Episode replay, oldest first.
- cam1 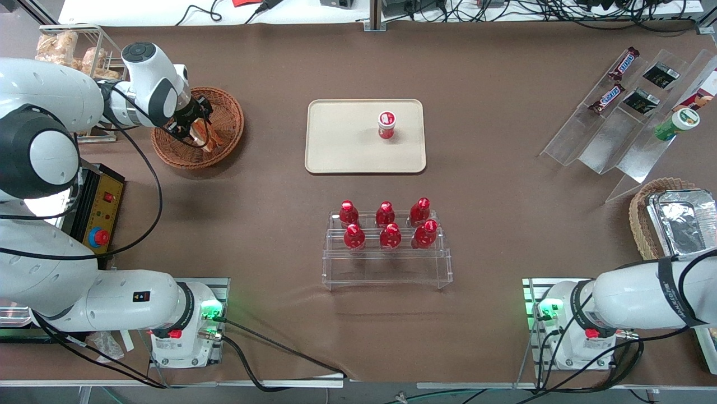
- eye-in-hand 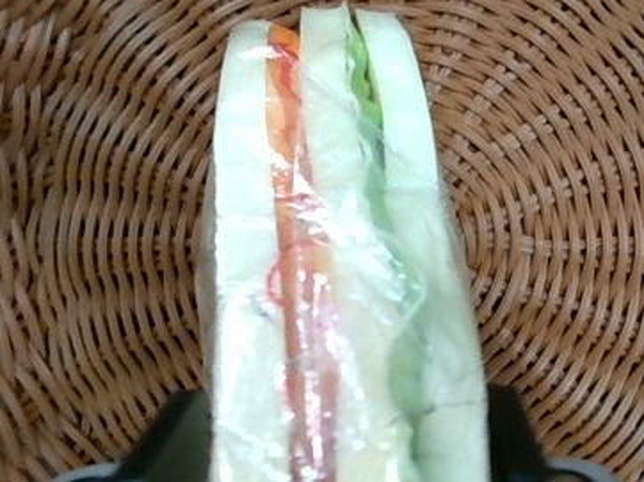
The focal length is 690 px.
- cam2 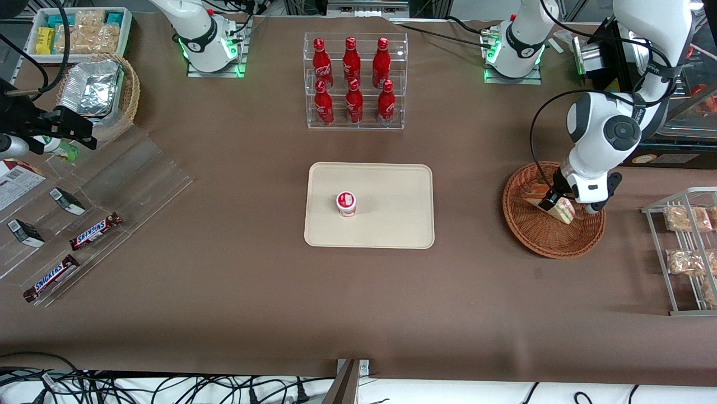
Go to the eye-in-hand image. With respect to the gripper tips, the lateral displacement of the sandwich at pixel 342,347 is 0.3 cm right.
